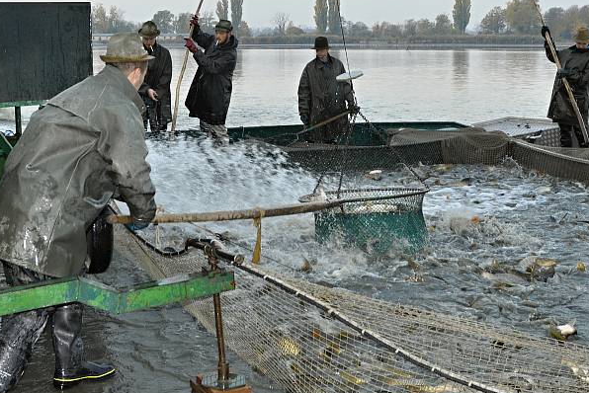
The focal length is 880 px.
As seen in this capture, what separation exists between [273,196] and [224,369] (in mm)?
6153

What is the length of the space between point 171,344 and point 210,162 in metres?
6.06

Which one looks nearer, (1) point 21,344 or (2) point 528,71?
(1) point 21,344

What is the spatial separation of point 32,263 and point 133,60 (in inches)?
45.5

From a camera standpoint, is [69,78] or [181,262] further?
[69,78]

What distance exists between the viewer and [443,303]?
271 inches

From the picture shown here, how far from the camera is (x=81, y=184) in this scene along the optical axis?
424 centimetres

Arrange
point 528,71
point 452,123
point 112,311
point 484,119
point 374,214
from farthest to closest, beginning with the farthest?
1. point 528,71
2. point 484,119
3. point 452,123
4. point 374,214
5. point 112,311

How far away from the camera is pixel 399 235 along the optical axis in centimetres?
785

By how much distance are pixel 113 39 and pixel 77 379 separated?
6.24 feet

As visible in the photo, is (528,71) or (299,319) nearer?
(299,319)

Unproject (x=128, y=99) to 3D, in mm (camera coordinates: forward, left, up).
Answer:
(4427, 834, 490)

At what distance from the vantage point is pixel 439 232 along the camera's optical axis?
30.0 ft

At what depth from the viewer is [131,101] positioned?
175 inches

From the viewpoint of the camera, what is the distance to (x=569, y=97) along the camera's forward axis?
1280 cm

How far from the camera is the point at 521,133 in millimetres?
14849

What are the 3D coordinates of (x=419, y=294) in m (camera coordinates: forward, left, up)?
(7.08, -1.00, -0.79)

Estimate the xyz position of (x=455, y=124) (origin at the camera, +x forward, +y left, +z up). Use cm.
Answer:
(1630, -295, 132)

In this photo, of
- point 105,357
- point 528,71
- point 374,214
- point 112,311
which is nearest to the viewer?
point 112,311

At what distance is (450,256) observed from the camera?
8245 millimetres

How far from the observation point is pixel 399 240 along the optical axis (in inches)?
309

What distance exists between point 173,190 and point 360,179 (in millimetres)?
3251

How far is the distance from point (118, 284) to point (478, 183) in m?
6.71
